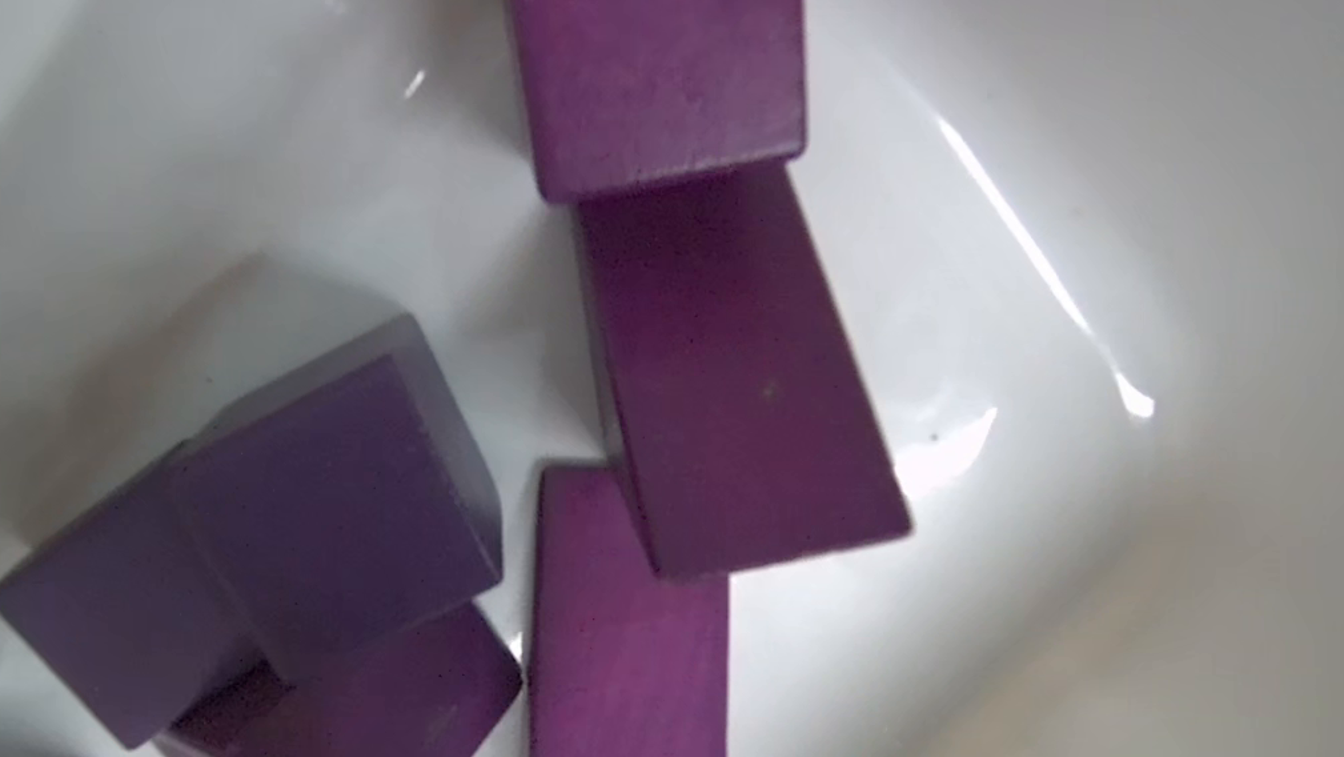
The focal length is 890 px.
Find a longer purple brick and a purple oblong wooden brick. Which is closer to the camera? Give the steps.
Longer purple brick: pixel (762, 479), depth ≈ 10.2 cm
Purple oblong wooden brick: pixel (629, 689), depth ≈ 12.8 cm
Comparison: 10.2 < 12.8
Closer to the camera: longer purple brick
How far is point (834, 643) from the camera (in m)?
0.148
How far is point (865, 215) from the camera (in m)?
0.127
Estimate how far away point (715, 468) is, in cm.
10.3
